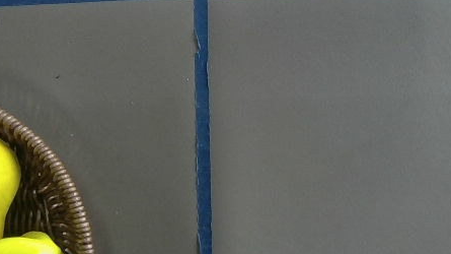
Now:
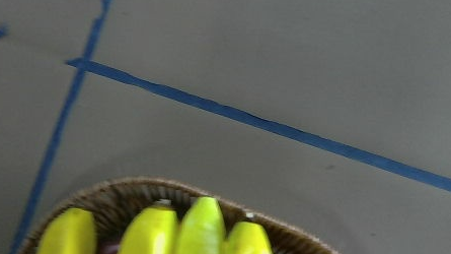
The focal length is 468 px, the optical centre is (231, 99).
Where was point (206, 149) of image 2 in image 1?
out of view
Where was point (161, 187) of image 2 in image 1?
out of view
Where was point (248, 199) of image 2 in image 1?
out of view
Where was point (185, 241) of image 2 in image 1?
out of view
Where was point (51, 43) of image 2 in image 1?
out of view
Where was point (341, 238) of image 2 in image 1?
[27, 93]
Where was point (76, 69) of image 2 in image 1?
out of view
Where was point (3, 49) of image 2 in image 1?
out of view
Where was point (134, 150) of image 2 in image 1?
out of view
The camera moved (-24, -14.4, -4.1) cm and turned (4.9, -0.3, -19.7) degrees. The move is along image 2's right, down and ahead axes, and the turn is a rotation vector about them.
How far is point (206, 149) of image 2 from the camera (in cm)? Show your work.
Same point in image 1: out of view, so can't triangulate
Depth by eye ~ 41.9 cm
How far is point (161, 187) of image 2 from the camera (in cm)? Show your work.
Same point in image 1: out of view, so can't triangulate
Depth by eye ~ 37.5 cm
